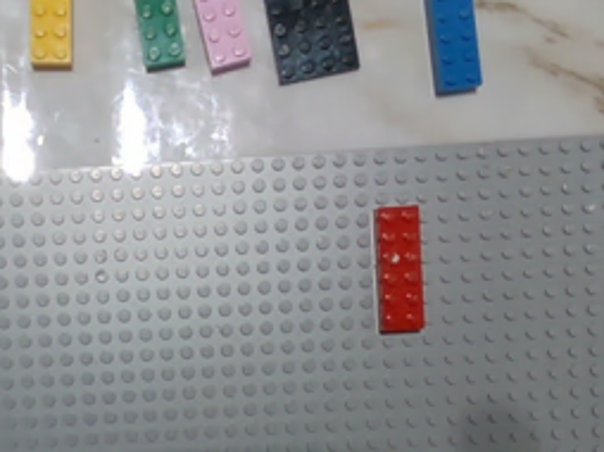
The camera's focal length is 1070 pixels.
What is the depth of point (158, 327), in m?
0.42
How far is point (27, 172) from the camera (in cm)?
41.3
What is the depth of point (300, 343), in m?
0.42
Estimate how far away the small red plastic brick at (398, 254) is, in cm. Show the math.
Actual size ≈ 4.8 cm
Edges: (397, 208), (402, 331)
Size in pixels = sqrt((402 - 397)^2 + (331 - 208)^2) = 123 px
Depth = focal length * actual size / size in pixels = 1070 * 4.8 / 123 = 41.8 cm
